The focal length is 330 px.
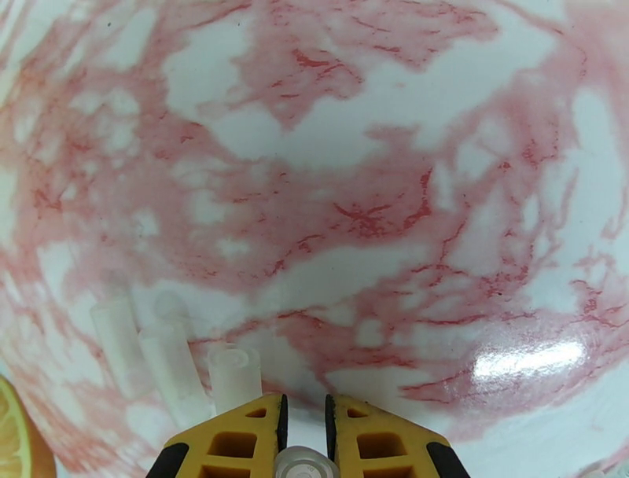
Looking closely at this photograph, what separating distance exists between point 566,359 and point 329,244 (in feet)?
0.258

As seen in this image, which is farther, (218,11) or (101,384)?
(101,384)

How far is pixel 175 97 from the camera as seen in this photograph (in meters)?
0.081

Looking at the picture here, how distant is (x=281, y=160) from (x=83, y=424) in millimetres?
209

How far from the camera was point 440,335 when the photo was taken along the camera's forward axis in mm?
78

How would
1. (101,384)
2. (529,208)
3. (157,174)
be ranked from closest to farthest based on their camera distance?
(529,208)
(157,174)
(101,384)

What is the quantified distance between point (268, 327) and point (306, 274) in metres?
0.020

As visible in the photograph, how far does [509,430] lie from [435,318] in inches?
2.11

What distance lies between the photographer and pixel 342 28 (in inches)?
2.60

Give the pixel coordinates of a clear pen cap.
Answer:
(304,464)

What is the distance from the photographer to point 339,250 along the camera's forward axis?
7.9 centimetres

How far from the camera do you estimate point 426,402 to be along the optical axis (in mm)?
83

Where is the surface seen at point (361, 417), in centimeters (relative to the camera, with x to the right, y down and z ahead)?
(1.3, 4.3, 7.4)

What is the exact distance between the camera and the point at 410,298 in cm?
7.8

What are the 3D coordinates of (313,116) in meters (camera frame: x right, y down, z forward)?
(0.001, -0.029, 0.073)

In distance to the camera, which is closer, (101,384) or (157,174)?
(157,174)

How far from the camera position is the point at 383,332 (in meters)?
0.081

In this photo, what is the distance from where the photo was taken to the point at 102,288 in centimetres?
10.7
